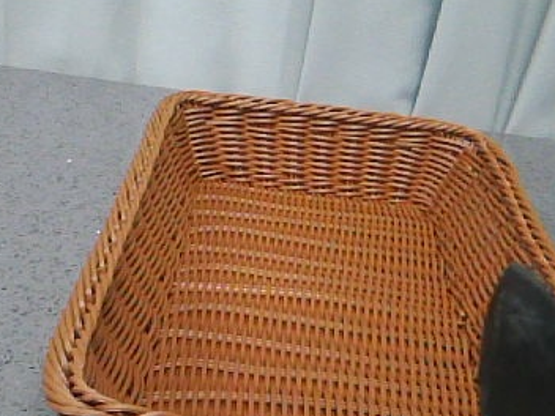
How far is the point at (32, 360) from where the picture was taken in millimetres? Digits only.
Answer:
388
Compute the depth of the point at (320, 38) in camera coordinates. Give it in millimetres. Digits only.
Answer:
717
I'm trying to figure out if the point at (264, 366) or the point at (454, 166) is closer to the camera. Which?
Answer:
point at (264, 366)
Where along the depth axis is the point at (150, 207), counting from the camera in millimetres? Digits only.
Answer:
434
what depth is the point at (180, 111) at
Give it in millimetres. Digits only.
Answer:
543
How much distance separates the camera from the point at (254, 170) in millimetres? Digits only.
Answer:
566
